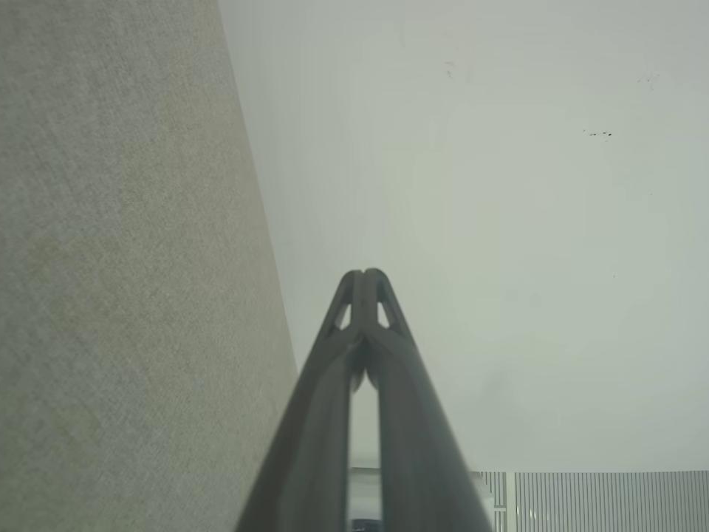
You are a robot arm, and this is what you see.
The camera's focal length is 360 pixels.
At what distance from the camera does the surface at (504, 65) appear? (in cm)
Approximately 49.4 centimetres.
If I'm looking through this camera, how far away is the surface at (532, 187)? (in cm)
Approximately 59.9 centimetres.
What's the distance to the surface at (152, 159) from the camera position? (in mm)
Approximately 199 millimetres.
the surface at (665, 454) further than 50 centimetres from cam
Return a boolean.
True
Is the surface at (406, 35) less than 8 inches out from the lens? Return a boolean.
False
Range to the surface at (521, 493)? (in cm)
Approximately 105.1 centimetres.
